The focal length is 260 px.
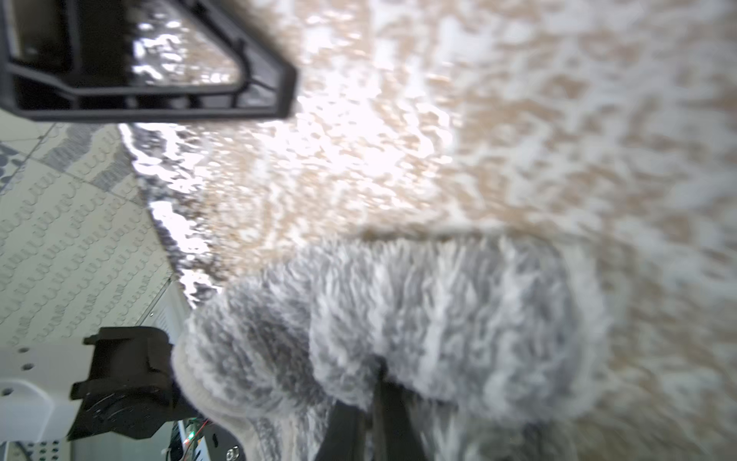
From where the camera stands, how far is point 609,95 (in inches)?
2.23

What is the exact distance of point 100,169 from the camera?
42.1cm

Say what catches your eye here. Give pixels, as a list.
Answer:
- cloth (399, 311)

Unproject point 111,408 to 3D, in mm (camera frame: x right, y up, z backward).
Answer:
(-227, -153, -231)

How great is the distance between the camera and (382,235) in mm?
87

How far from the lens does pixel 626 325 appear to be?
0.222ft

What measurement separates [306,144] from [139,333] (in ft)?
1.03

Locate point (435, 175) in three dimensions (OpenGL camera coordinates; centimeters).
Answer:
(2.0, 1.3, -7.4)

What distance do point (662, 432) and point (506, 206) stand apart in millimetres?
77

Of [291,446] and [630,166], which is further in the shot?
[291,446]

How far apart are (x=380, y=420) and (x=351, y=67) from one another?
0.09 meters

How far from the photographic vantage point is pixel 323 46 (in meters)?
0.07

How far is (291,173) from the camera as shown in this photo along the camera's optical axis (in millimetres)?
92

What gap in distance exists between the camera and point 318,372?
9.2cm

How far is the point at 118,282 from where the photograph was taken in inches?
19.46

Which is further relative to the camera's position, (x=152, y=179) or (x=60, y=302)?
(x=60, y=302)

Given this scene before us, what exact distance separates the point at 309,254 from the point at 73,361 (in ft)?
0.93

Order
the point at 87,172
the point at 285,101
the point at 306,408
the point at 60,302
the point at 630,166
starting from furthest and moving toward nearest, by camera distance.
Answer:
the point at 60,302
the point at 87,172
the point at 306,408
the point at 285,101
the point at 630,166
